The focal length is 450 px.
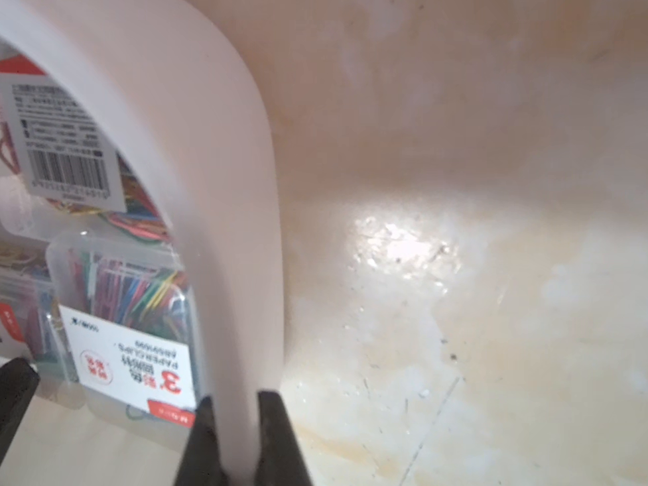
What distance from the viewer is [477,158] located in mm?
111

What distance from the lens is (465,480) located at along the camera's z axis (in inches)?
6.55

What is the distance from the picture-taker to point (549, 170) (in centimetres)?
10.9

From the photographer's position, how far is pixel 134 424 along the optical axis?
0.513ft

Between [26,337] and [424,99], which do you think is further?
[26,337]

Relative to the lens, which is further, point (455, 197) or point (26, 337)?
point (26, 337)

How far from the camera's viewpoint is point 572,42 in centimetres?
9.5

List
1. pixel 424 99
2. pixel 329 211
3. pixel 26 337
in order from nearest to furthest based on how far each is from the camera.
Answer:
pixel 424 99 → pixel 329 211 → pixel 26 337

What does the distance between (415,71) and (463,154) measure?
22mm

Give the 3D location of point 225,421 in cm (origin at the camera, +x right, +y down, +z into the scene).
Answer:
(-1.7, 2.7, 7.6)

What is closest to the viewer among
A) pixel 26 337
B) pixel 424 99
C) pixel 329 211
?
pixel 424 99

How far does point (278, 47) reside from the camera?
0.105 meters

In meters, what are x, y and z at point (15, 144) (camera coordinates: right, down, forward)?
(-0.083, -0.024, 0.105)

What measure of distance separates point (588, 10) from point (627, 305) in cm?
6.5

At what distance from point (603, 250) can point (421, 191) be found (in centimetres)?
4.0

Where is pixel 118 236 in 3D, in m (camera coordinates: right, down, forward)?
(-0.058, -0.002, 0.119)

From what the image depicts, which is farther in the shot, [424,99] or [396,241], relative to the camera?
[396,241]

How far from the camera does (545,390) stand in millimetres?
141

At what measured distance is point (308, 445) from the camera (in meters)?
0.179

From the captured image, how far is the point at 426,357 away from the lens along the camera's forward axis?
0.473 feet

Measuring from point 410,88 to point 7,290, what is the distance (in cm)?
14.2

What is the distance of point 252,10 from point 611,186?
0.087 metres

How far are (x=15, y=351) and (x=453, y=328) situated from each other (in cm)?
15.1
